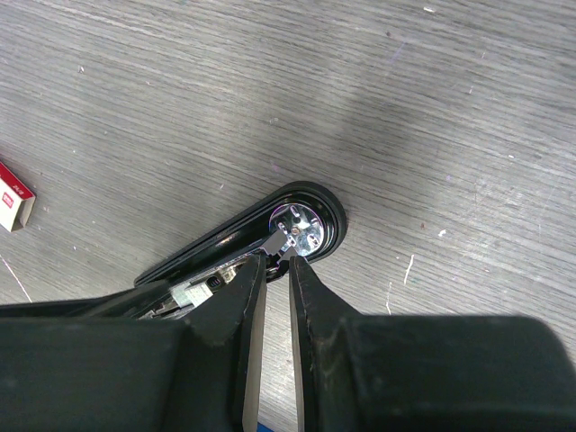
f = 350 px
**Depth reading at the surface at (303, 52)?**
approximately 15.1 centimetres

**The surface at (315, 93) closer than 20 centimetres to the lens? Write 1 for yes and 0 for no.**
1

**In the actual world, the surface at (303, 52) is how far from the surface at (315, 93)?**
approximately 1.7 centimetres

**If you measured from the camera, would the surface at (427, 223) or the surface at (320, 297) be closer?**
the surface at (320, 297)

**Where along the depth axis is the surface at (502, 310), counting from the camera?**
approximately 16.5 centimetres

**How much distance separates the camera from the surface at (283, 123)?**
approximately 16.7 centimetres

